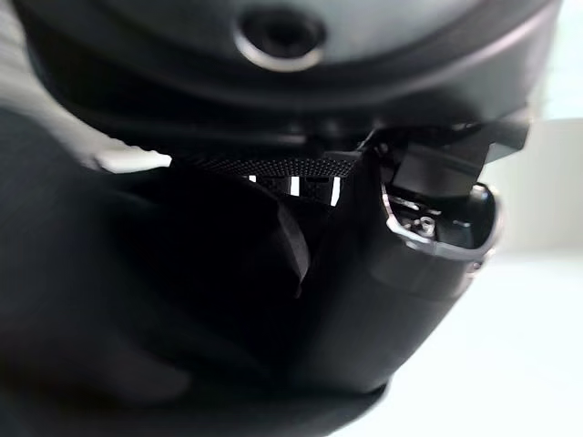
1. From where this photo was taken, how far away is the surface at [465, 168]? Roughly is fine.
around 5 centimeters
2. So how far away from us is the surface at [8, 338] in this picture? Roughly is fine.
around 5 centimeters
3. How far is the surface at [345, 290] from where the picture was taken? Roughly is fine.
around 7 centimeters
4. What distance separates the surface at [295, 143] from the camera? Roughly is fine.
around 7 centimeters
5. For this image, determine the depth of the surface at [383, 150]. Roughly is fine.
around 7 centimeters
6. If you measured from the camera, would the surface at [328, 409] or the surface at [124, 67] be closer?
the surface at [124, 67]
